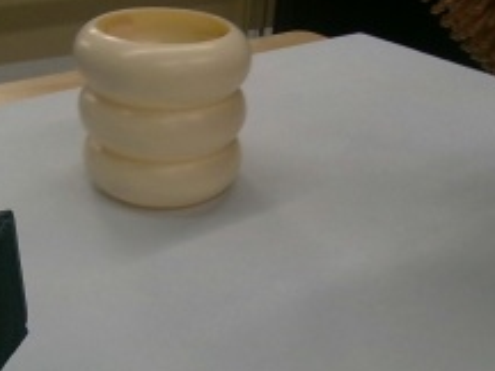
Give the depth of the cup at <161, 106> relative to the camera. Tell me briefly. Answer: It's 0.268 metres away.
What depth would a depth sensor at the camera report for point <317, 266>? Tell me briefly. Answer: It's about 0.276 metres away.
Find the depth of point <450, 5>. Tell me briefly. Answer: It's 0.215 metres away.
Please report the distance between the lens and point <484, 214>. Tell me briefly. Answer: Around 0.338 metres.
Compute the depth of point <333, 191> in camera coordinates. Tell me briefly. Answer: The depth is 0.345 metres.
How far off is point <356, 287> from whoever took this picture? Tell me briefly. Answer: Somewhere near 0.264 metres.
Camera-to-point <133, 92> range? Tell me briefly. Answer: Somewhere near 0.263 metres.
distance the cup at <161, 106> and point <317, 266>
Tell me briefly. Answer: 0.122 metres
